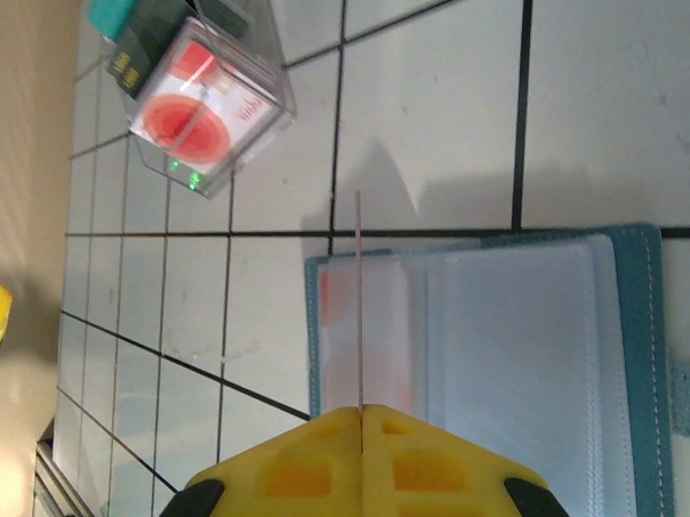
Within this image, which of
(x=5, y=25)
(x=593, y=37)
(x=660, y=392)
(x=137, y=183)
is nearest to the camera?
(x=660, y=392)

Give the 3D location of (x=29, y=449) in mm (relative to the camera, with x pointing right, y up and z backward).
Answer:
(-454, -274, -643)

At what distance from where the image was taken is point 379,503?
57mm

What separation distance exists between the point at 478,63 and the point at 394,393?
141 mm

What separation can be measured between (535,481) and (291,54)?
26.3cm

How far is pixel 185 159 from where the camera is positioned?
0.296 metres

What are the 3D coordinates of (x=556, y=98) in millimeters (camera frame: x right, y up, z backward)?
(75, 57, -159)

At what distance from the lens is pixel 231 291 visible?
303mm

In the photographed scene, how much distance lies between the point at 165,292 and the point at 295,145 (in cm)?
18.9

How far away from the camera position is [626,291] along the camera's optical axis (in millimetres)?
136

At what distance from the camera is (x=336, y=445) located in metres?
0.073

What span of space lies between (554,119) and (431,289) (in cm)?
7.7

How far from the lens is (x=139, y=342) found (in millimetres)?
407

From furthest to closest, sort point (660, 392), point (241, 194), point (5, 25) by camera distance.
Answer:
point (5, 25) > point (241, 194) > point (660, 392)

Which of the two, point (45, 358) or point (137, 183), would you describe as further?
point (45, 358)

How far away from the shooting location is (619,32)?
146mm

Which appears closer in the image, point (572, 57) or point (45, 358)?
point (572, 57)

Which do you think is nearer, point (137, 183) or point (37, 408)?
point (137, 183)

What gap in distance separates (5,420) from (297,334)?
607 mm

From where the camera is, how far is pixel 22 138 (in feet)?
2.061

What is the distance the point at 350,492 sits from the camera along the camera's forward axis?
0.196 feet

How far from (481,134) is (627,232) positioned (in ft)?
0.222

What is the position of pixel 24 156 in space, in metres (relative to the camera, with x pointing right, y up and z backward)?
(-0.447, 0.142, -0.631)
